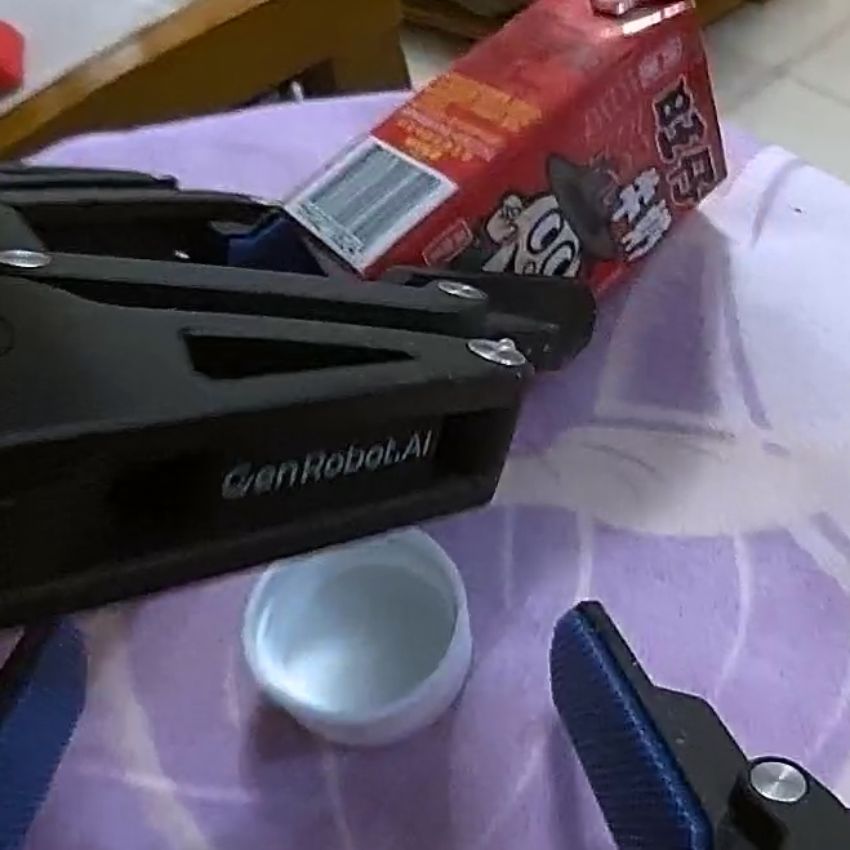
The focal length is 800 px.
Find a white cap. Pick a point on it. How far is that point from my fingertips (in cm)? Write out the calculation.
Where the fingertips would meet: at (313, 650), depth ≈ 12.9 cm
White cap: at (357, 637), depth ≈ 15.0 cm
Ahead = object depth − fingertip depth = 15.0 − 12.9 = 2.1 cm
Right of the fingertips ≈ 0.9 cm
Down from the fingertips ≈ 0.3 cm
Total distance = √(ahead² + right² + down²) = √(2.1² + 0.9² + 0.3²) = 2.3 cm
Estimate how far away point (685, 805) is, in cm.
7.2
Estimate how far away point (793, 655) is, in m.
0.123
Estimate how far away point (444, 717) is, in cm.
14.0
